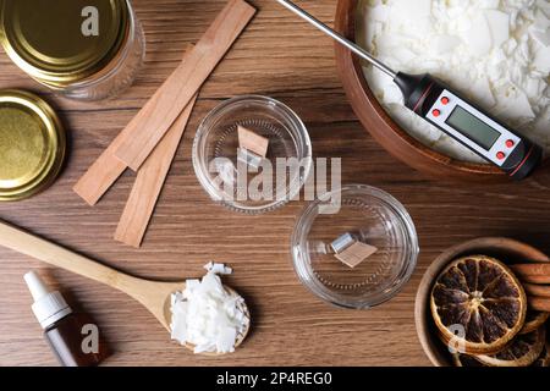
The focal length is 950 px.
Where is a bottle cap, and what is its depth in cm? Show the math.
Pixel: (45, 301)
Edges: (27, 273), (58, 319)
Size in pixels = sqrt((58 - 27)^2 + (319 - 273)^2) = 55 px
Actual size: about 3.2 cm
Depth = focal length * actual size / size in pixels = 950 * 3.2 / 55 = 55.3 cm
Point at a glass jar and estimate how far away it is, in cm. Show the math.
Pixel: (242, 176)
Edges: (193, 147), (312, 163)
Size in pixels = sqrt((312 - 193)^2 + (163 - 147)^2) = 120 px
Actual size: about 7.2 cm
Depth = focal length * actual size / size in pixels = 950 * 7.2 / 120 = 57.0 cm
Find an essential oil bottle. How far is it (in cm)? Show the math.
Pixel: (65, 326)
Edges: (25, 275), (94, 365)
Size in pixels = sqrt((94 - 25)^2 + (365 - 275)^2) = 113 px
Actual size: about 6.6 cm
Depth = focal length * actual size / size in pixels = 950 * 6.6 / 113 = 55.5 cm
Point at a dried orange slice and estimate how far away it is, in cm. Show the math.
Pixel: (478, 304)
Edges: (461, 258), (495, 352)
Size in pixels = sqrt((495 - 461)^2 + (352 - 258)^2) = 100 px
Actual size: about 5.5 cm
Depth = focal length * actual size / size in pixels = 950 * 5.5 / 100 = 52.2 cm
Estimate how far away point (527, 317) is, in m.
0.525
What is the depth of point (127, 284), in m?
0.557
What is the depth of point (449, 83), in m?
0.503
